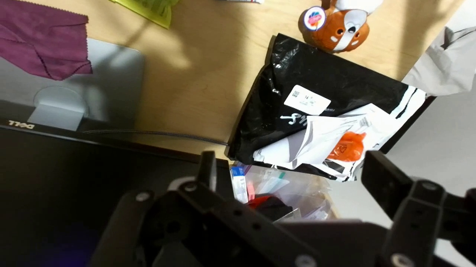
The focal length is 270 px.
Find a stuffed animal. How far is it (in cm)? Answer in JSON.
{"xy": [336, 29], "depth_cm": 45.0}
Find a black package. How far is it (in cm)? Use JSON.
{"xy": [301, 66], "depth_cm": 50.5}
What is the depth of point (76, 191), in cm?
30.7
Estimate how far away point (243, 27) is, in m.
0.466
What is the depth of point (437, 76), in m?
1.138
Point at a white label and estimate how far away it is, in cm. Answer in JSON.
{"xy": [305, 100], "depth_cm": 54.3}
